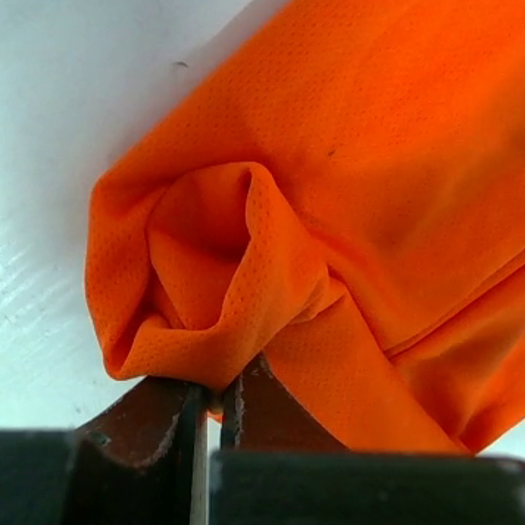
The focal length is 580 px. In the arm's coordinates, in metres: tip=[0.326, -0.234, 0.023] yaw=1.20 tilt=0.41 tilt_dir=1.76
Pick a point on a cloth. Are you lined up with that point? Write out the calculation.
Cloth: at (438, 196)
Where the gripper would land: (213, 306)
Error right in the image ~ 0.062 m
Error up in the image ~ 0.026 m
Image right, in the arm's axes = (cos(yaw), sin(yaw)) = (cos(1.20), sin(1.20)) = (0.362, 0.932)
Image up, in the arm's axes = (-sin(yaw), cos(yaw)) = (-0.932, 0.362)
Move = error right * image right + error up * image up = 0.062 * (0.362, 0.932) + 0.026 * (-0.932, 0.362) = (-0.002, 0.067) m
Target = tip + move = (0.326, -0.234) + (-0.002, 0.067) = (0.324, -0.167) m
Distance to move = sqrt((-0.002)**2 + 0.067**2) = 0.067 m
Lined up (within 0.02 m)? 0.067 >= 0.02, so no
